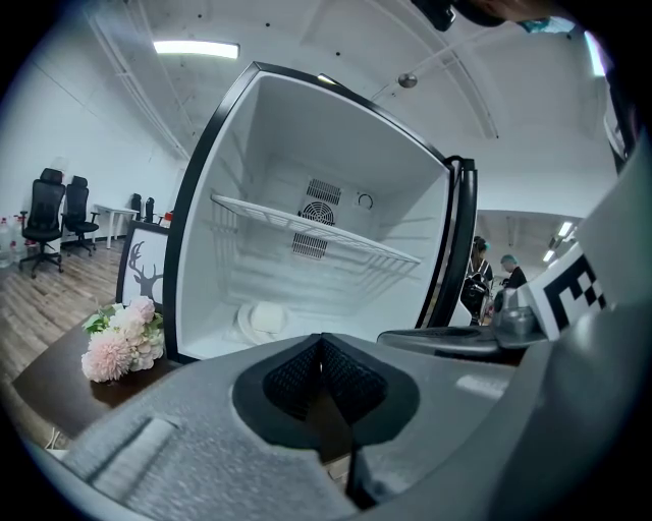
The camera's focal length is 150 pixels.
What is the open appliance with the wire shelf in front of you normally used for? It is a fridge, normally used for keeping food and drinks cold.
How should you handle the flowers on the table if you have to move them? Gently, without crushing the petals
What is the true 3D distance from the plate at pixel (246, 325) to pixel (363, 216)? About 39.0 cm apart.
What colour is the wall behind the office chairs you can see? White
